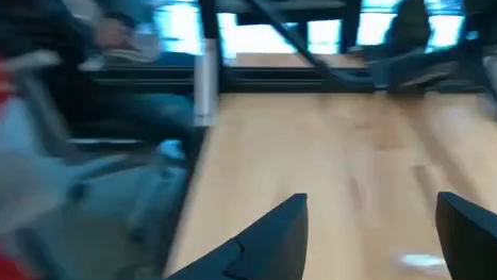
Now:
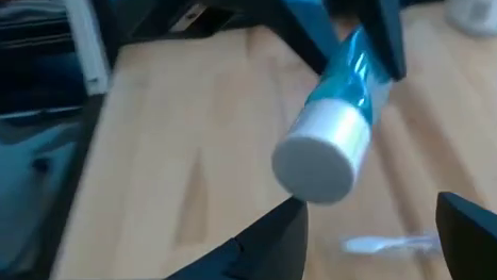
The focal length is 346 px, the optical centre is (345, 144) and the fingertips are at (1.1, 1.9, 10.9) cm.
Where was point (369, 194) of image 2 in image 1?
[416, 222]
